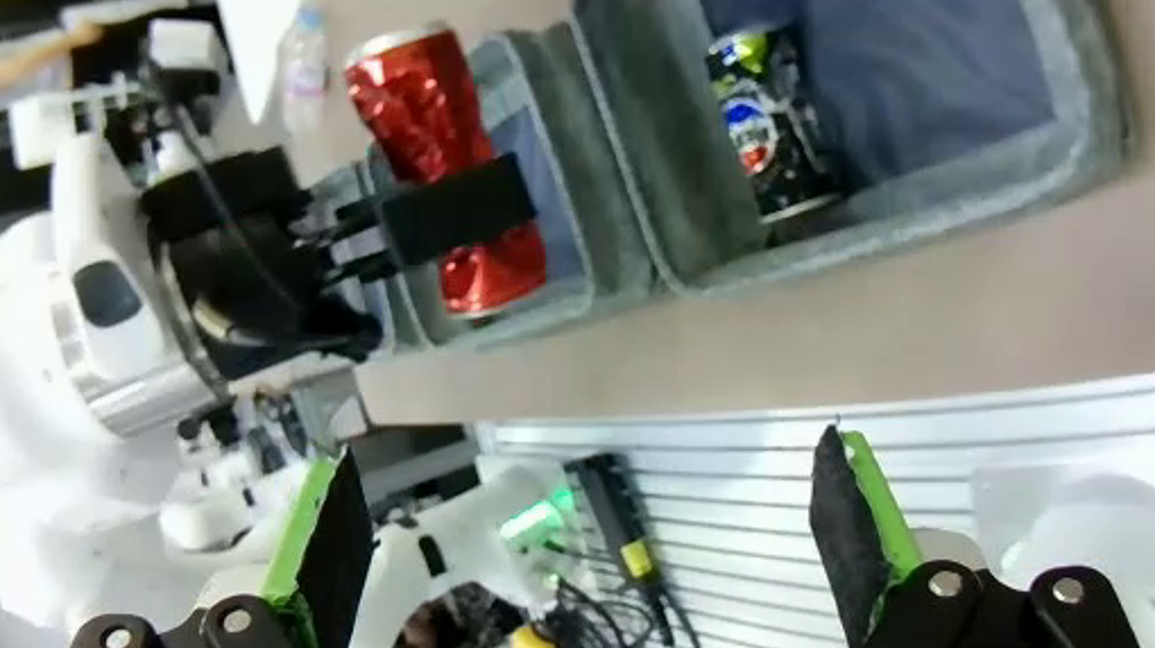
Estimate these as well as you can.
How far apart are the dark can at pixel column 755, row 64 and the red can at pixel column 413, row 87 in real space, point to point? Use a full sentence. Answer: The distance separating the dark can at pixel column 755, row 64 and the red can at pixel column 413, row 87 is roughly 22.3 cm.
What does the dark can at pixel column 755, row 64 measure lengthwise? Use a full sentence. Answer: The actual length of the dark can at pixel column 755, row 64 is close to 11.2 cm.
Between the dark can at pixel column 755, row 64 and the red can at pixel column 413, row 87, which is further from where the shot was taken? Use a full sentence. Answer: In this photo, of the red can at pixel column 413, row 87 and the dark can at pixel column 755, row 64, the more distant one is the dark can.
